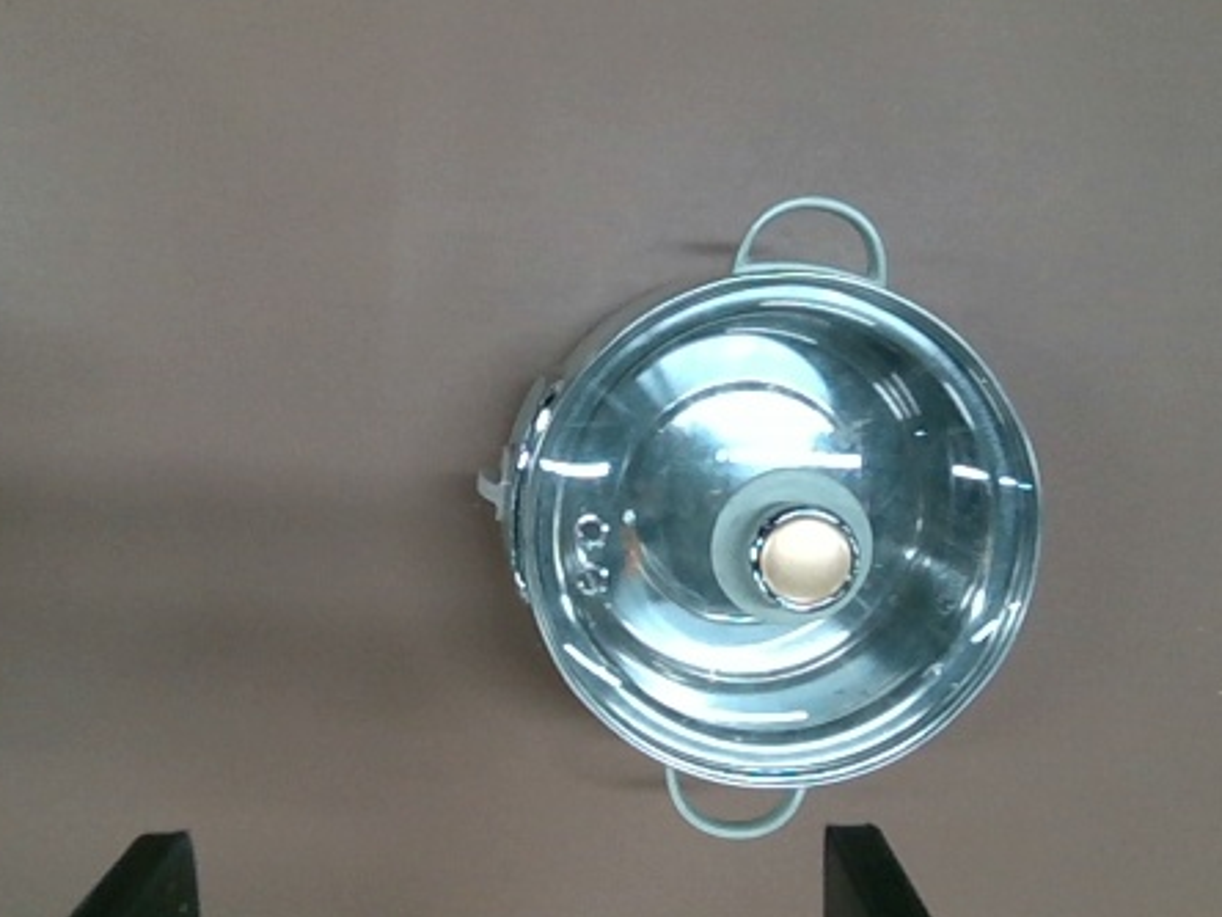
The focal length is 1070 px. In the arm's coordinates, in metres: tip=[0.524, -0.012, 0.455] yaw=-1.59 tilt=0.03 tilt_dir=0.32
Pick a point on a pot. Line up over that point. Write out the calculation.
Pot: at (769, 488)
Where the gripper would land: (561, 516)
Offset right in the picture ≈ 0.092 m
Offset up in the picture ≈ 0.019 m
Picture right, in the arm's axes = (cos(yaw), sin(yaw)) = (cos(-1.59), sin(-1.59)) = (-0.019, -1.000)
Picture up, in the arm's axes = (-sin(yaw), cos(yaw)) = (1.000, -0.019)
Move = offset right × picture right + offset up × picture up = 0.092 × (-0.019, -1.000) + 0.019 × (1.000, -0.019) = (0.017, -0.092) m
Target = tip + move = (0.524, -0.012) + (0.017, -0.092) = (0.541, -0.104) m
Distance to move = √(0.017² + (-0.092)²) = 0.094 m
Lined up to begin with (within 0.02 m)? 0.094 ≥ 0.02, so no
